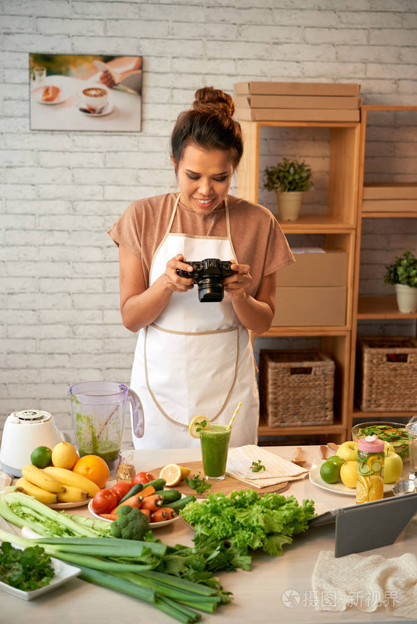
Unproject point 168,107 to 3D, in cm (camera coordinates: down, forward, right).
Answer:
(-107, 360, -21)

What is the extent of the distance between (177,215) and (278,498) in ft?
3.54

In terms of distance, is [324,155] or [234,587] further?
[324,155]

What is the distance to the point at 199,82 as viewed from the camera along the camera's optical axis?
3584 millimetres

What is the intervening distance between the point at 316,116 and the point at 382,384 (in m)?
1.38

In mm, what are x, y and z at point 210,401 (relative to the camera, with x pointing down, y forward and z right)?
(292, 2240, 6)

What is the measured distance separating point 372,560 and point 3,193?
2880 millimetres

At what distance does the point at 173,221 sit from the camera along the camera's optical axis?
222 cm

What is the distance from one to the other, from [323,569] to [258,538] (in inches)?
5.3

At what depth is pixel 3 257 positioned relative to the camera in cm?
367

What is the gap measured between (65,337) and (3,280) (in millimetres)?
448

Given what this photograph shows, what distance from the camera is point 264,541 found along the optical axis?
4.49 ft

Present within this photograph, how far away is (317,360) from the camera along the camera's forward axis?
3629mm

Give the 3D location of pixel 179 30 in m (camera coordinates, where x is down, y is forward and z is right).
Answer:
(-1.44, 3.53, -0.15)

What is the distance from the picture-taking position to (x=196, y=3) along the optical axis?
3518 mm

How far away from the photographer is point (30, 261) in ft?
12.1

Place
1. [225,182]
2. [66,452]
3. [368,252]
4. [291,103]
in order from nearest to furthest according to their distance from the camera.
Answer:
[66,452]
[225,182]
[291,103]
[368,252]

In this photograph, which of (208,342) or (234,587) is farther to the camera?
(208,342)

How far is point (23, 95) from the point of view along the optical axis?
3529 millimetres

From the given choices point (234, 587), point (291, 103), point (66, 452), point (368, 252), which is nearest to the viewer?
point (234, 587)

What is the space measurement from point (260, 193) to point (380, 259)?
0.77 meters

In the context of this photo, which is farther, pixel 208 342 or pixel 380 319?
pixel 380 319

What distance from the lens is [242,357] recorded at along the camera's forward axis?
2.28 meters
